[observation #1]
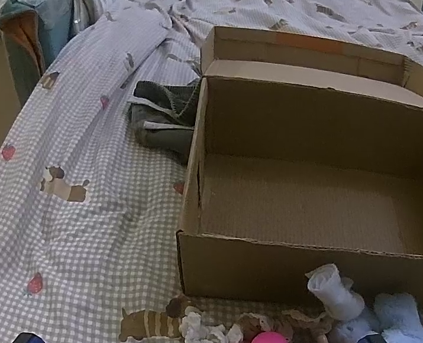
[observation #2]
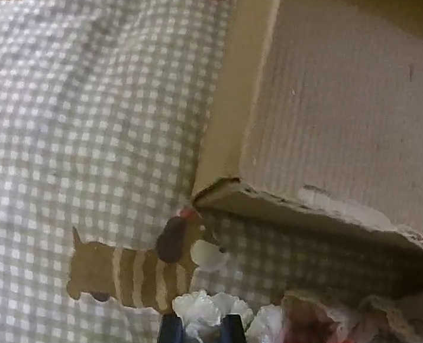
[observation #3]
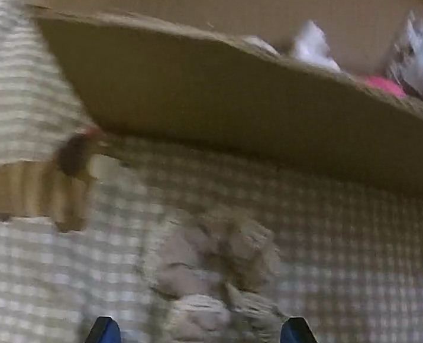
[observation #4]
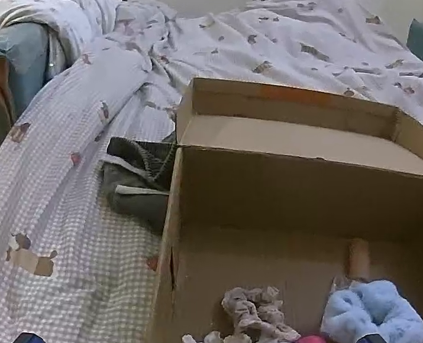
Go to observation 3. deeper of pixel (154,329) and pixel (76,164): pixel (76,164)
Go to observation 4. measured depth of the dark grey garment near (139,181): 17.8 inches
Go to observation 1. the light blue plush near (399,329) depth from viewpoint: 8.7 inches
